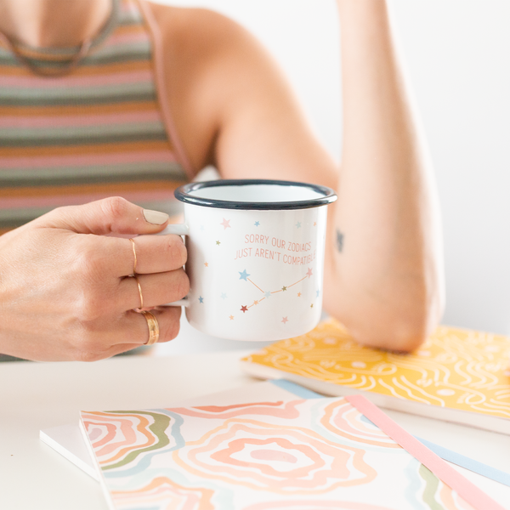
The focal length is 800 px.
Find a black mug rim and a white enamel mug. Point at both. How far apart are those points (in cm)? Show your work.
Black mug rim: pixel (253, 206), depth ≈ 40.9 cm
White enamel mug: pixel (254, 256), depth ≈ 41.9 cm
Offset across the image ≈ 2.6 cm
Depth offset = 41.9 - 40.9 = 1.0 cm
Straight-line distance = sqrt(offset across the image^2 + depth offset^2) = sqrt(2.6^2 + 1.0^2) = 2.8 cm
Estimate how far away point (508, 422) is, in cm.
46.5
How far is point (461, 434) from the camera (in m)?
0.466
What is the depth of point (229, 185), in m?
0.482
